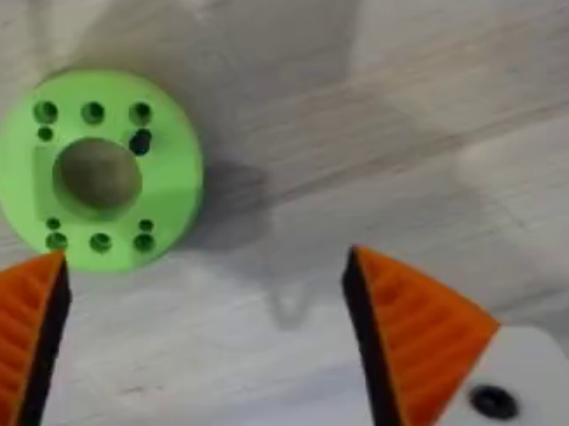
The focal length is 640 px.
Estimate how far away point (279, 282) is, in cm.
30.5
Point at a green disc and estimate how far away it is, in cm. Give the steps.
Position in the image: (98, 146)
Endpoints: (98, 72), (98, 270)
Apparent span = 270 - 72 = 198 px
Physical span ≈ 8.6 cm
Depth = focal length × physical span / apparent span = 640 × 8.6 / 198 = 27.8 cm
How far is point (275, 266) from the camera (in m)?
0.301
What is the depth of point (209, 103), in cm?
27.2
